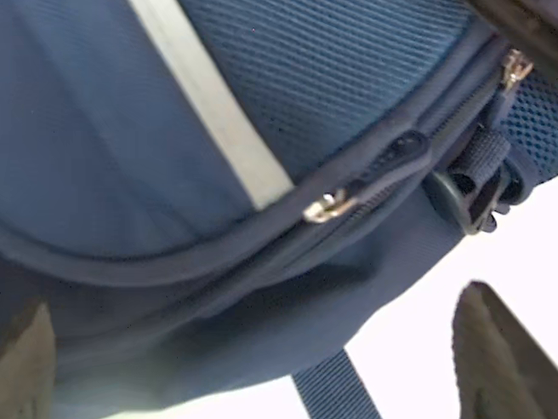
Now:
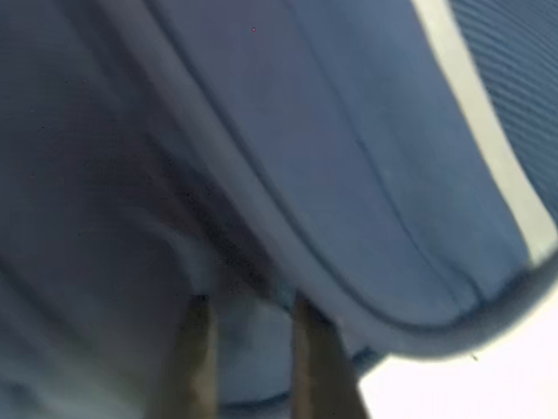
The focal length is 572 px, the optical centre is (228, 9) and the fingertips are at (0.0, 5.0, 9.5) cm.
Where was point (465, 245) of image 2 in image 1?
[177, 192]
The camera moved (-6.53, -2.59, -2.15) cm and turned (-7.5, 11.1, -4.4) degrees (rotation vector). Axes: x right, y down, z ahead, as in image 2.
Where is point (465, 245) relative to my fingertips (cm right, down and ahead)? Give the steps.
Match in image 1: (177, 192)
Lens distortion: small
Corrected for the turn = (177, 192) rotated by (7.5, -11.1, 4.4) degrees = (54, 109)
Shift in x = 54 - 465 = -411 px
Pixels from centre = 54 - 228 = -174 px
Depth = (focal length * move right - pixels from centre * move ahead) / shift = (572 * (-6.53) - (-174) * (-2.15)) / (-411) = (-3735.16 - 374.1) / (-411) = -4109.26 / (-411) = 10.0 cm
Right of the camera: about 4.1 cm
Down from the camera: about 3.9 cm
From the fingertips = (right, down, depth) - fingertips = (4.1, 3.9, 10.0) - (0.0, 5.0, 9.5) = (4.1, -1.1, 0.5) cm
Would the fingertips close on that exact spot? maybe
